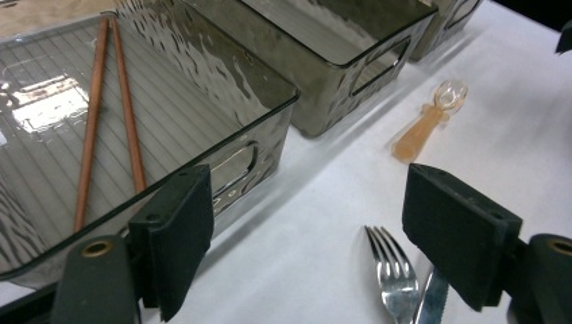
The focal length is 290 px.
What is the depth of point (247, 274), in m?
0.181
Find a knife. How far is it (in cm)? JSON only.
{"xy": [432, 300], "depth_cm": 17.8}
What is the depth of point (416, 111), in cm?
29.3
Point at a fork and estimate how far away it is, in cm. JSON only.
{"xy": [394, 273], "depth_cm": 18.0}
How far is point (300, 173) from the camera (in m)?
0.229
